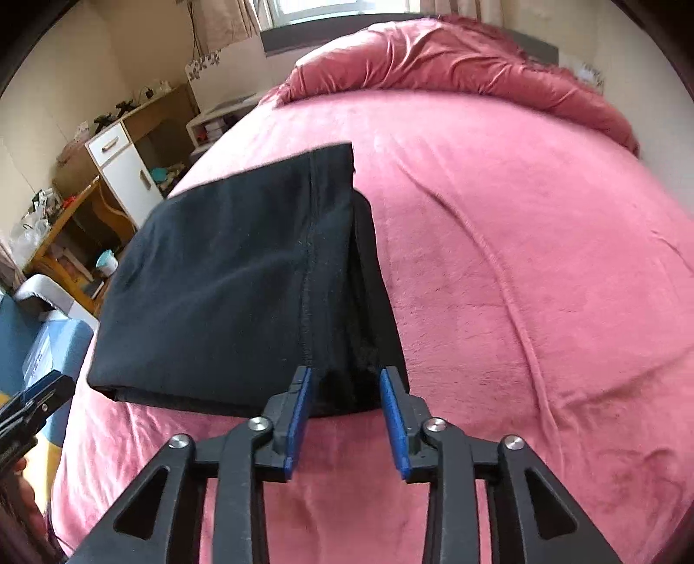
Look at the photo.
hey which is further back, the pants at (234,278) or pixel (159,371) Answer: the pants at (234,278)
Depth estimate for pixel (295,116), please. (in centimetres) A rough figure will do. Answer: 60 cm
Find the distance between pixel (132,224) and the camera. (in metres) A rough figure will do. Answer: 1.07 m
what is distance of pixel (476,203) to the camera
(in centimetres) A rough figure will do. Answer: 28 cm
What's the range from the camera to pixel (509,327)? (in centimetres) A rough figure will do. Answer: 19 cm
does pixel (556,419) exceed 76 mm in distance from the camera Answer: yes
